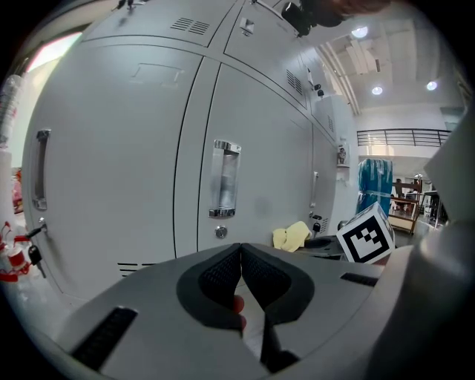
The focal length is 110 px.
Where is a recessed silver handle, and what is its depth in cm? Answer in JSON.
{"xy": [225, 177], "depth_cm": 15.1}
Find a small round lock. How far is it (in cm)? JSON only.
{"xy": [220, 232], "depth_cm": 15.6}
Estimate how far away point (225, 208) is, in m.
0.155
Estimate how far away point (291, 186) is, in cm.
23.0
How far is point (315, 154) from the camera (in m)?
0.282
